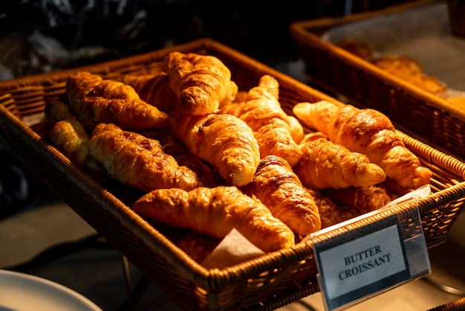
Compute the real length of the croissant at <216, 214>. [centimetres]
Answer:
Approximately 13.0 centimeters.
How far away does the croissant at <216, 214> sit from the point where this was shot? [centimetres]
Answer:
The depth is 73.8 centimeters.
